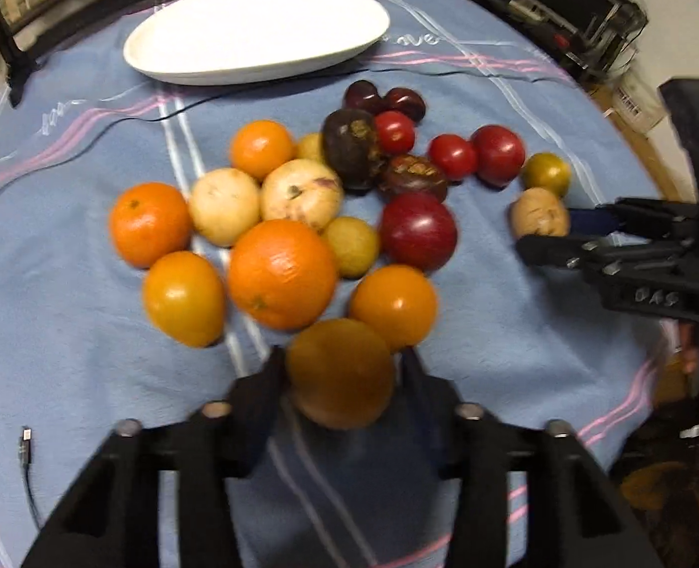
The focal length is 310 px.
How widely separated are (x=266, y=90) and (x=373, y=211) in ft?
0.424

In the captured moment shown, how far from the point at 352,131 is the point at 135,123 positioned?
0.525ft

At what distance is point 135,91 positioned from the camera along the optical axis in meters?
0.178

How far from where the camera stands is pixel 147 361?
0.119 metres

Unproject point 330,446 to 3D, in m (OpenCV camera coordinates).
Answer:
(-0.008, 0.069, 0.117)

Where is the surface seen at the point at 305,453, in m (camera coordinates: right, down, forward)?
(-0.018, 0.072, 0.115)

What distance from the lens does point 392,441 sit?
0.400 ft

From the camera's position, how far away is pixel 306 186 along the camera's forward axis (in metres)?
0.135

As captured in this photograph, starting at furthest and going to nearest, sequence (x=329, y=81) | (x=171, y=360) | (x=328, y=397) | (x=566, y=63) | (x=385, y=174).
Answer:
(x=566, y=63) → (x=329, y=81) → (x=385, y=174) → (x=171, y=360) → (x=328, y=397)

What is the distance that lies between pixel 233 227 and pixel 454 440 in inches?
4.72

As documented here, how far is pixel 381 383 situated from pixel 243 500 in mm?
83

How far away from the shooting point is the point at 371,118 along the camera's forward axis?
0.480 feet

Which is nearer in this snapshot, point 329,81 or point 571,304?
point 571,304

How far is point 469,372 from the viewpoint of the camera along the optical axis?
0.140 metres

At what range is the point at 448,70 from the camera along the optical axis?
0.763 ft

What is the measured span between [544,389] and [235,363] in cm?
15.9

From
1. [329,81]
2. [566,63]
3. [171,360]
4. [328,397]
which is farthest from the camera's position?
[566,63]

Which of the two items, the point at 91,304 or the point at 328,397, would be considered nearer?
the point at 328,397

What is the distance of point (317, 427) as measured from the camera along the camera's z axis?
0.119 meters

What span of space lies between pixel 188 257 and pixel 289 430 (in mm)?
84

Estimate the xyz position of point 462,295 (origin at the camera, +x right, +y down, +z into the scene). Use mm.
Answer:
(60, 6, 155)

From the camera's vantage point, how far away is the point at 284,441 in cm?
11.6

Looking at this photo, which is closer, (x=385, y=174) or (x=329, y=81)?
(x=385, y=174)
